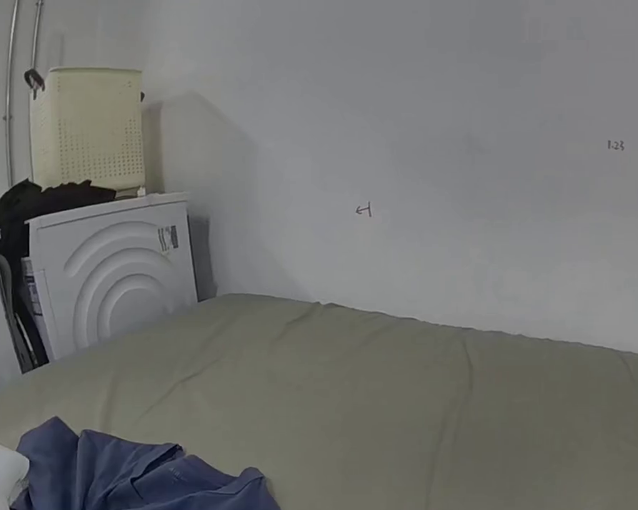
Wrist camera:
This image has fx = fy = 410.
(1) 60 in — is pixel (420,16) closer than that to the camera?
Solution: Yes.
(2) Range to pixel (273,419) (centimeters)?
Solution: Close to 53.0 cm.
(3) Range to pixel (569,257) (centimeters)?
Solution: Roughly 84.1 cm.
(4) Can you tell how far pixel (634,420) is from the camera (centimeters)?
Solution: Roughly 44.2 cm.
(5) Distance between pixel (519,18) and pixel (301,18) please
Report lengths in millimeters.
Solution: Around 626 mm, point to point.
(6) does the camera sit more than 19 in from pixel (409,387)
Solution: Yes.
